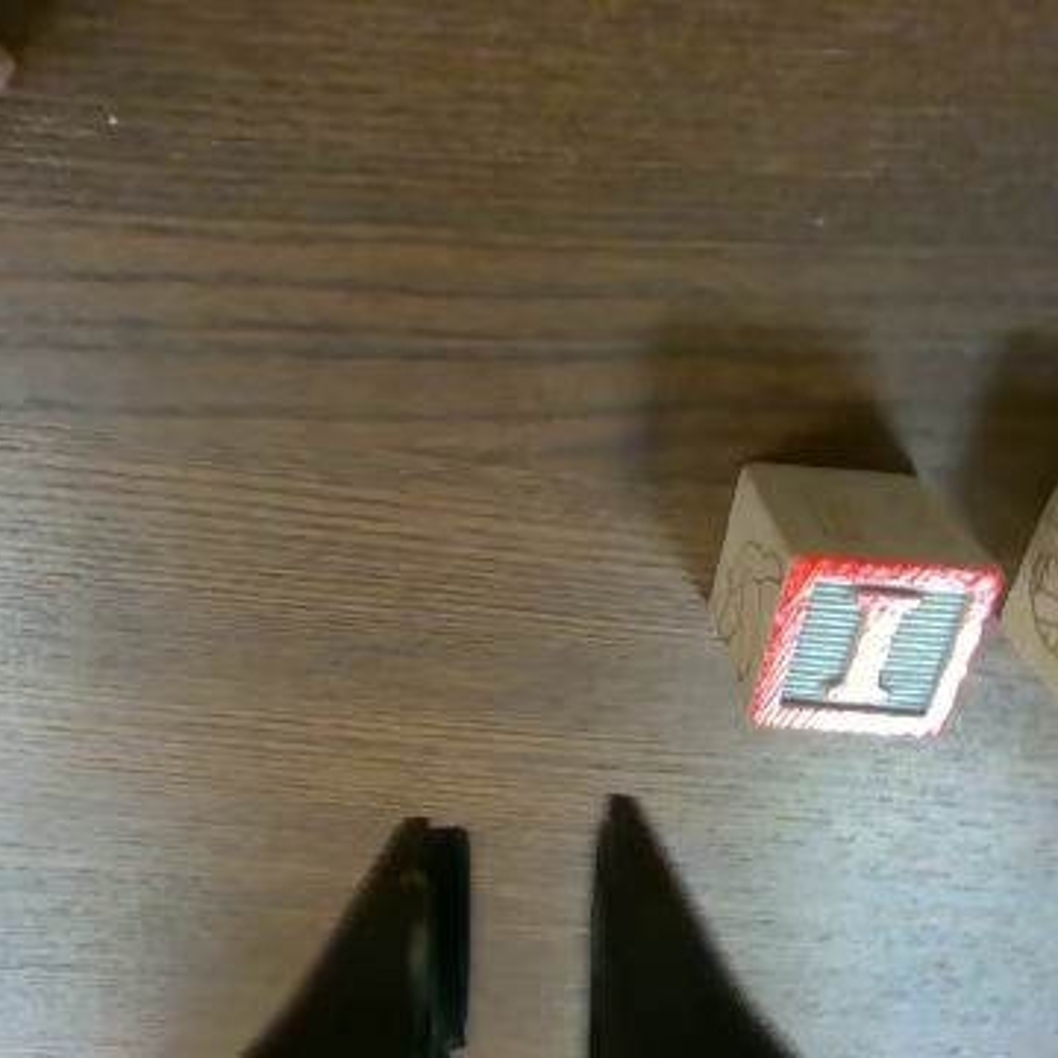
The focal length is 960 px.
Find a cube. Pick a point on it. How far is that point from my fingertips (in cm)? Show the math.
Where the fingertips would meet: pixel (484, 867), depth ≈ 9.5 cm
Cube: pixel (856, 574), depth ≈ 13.0 cm
Forward = object depth - fingertip depth = 13.0 - 9.5 = 3.5 cm
Right of the fingertips ≈ 5.0 cm
Down from the fingertips ≈ -2.8 cm
Distance = √(forward² + right² + down²) = √(3.5² + 5.0² + (-2.8)²) = 6.7 cm
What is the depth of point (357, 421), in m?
0.152
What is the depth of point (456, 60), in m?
0.127
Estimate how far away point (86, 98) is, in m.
0.129
